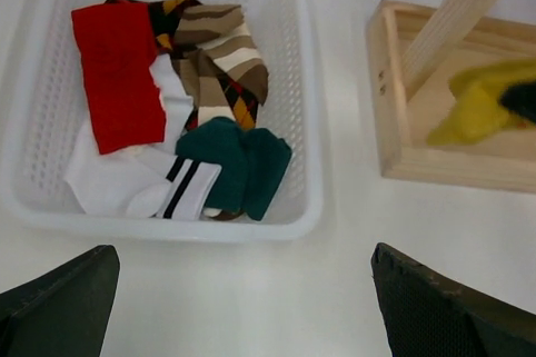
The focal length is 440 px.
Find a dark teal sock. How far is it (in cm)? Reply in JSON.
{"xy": [238, 160], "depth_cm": 42.9}
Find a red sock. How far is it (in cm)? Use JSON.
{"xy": [119, 71], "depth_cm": 44.7}
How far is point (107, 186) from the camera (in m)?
0.43
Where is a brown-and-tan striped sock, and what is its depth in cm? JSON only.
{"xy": [221, 60], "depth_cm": 48.7}
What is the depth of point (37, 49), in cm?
38.8
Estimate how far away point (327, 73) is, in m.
0.56
